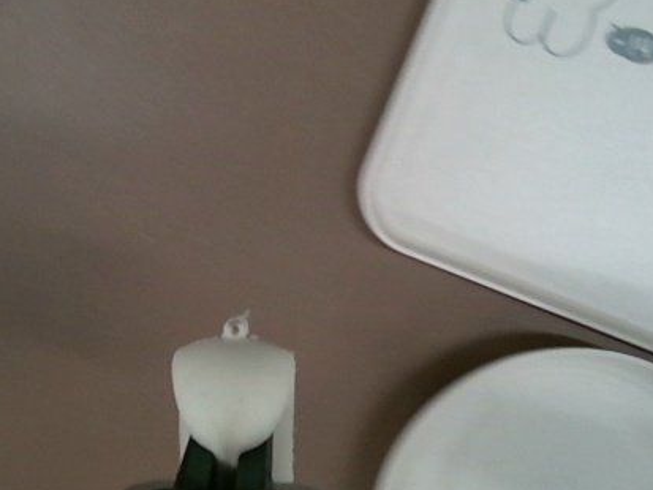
The camera sees point 124,484 at a depth of 35 cm.
The depth at the small pale bun at 233,383 is 14 cm.
The distance from the camera to the tray at 581,117 is 33 cm.
Between point 217,479 and point 516,103, the one that lies farther from the camera is point 516,103.
From where the picture was taken, point 539,223 is about 33 cm away.
Measured from the camera, point 157,122 is 32 cm away.
Point 337,124 has a depth from the camera of 33 cm.
